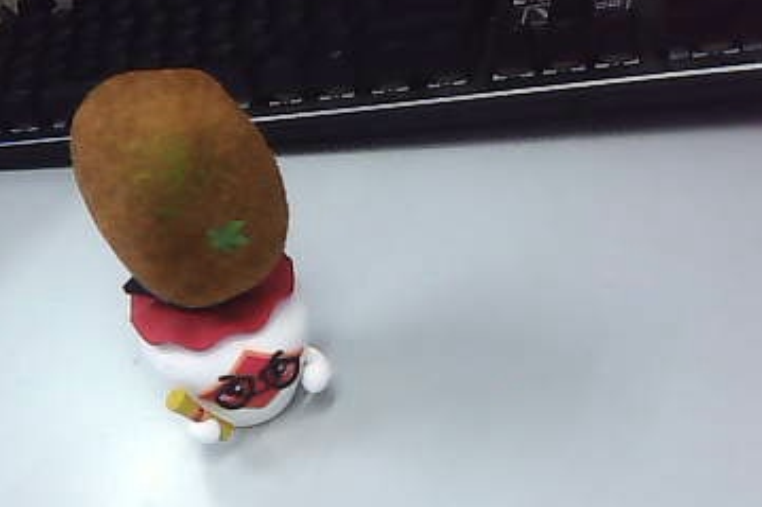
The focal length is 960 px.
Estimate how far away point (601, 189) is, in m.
0.354
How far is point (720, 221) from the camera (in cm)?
32.4
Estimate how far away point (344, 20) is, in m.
0.429
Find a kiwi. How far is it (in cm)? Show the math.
Pixel: (175, 168)
Edges: (126, 73), (236, 293)
Span in pixels = sqrt((236 - 126)^2 + (293 - 73)^2) = 246 px
Actual span ≈ 6.4 cm
Distance = focal length * actual span / span in pixels = 960 * 6.4 / 246 = 25.0 cm
